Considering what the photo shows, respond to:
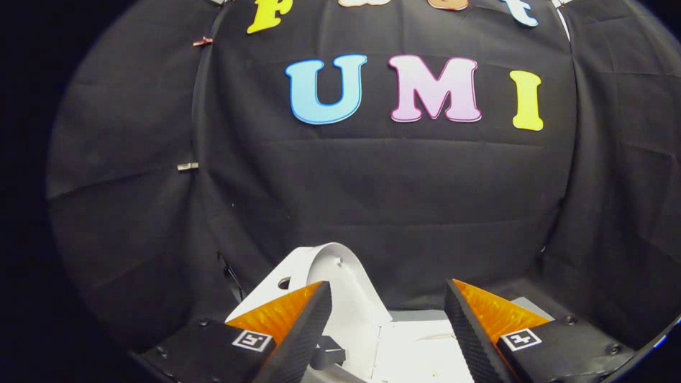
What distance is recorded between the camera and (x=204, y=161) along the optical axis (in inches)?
37.56

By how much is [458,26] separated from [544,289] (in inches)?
68.70

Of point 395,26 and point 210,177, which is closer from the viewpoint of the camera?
point 395,26

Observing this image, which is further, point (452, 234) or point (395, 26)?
point (452, 234)

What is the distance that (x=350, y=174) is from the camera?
2.992ft

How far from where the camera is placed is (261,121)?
888 mm

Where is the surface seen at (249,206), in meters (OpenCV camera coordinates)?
(-0.428, 0.081, 1.023)

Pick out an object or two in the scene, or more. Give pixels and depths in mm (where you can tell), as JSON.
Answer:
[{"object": "black cloth wall", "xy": [385, 194], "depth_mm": 917}, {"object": "white plastic toilet", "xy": [421, 361]}, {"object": "raised toilet lid", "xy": [346, 280]}]

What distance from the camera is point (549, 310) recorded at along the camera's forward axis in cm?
76.6

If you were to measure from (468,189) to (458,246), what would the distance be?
328mm

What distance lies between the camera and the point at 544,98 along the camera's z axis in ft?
2.04

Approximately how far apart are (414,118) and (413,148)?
0.13 m

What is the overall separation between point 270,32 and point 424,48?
0.68 meters

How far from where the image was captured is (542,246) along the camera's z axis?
87.5cm

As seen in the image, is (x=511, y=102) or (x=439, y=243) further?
(x=439, y=243)

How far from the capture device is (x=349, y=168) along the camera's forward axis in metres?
0.90

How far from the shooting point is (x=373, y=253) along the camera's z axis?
103.6cm

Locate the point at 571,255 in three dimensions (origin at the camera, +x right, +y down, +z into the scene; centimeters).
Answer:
(115.9, 41.9, 69.4)
